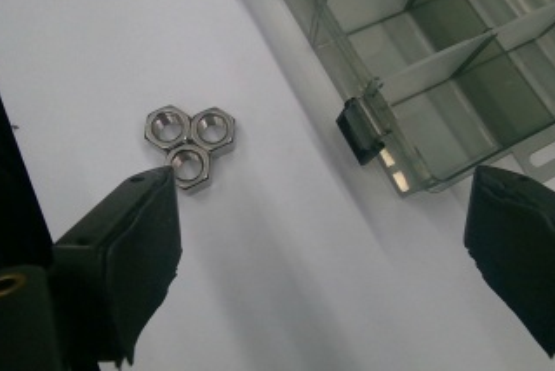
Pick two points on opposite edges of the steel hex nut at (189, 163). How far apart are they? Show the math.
True size ~ 2.2 cm
Edges: (182, 147), (201, 188)
Apparent size = sqrt((201 - 182)**2 + (188 - 147)**2) = 45 px
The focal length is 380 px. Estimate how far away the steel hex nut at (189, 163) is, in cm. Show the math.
Depth = focal length * true size / apparent size = 380 * 2.2 / 45 = 18.6 cm
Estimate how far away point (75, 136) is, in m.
0.184
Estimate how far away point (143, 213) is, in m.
0.076
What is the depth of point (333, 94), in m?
0.201
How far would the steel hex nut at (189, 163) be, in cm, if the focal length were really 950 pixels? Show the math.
Depth = focal length * true size / apparent size = 950 * 2.2 / 45 = 46.4 cm
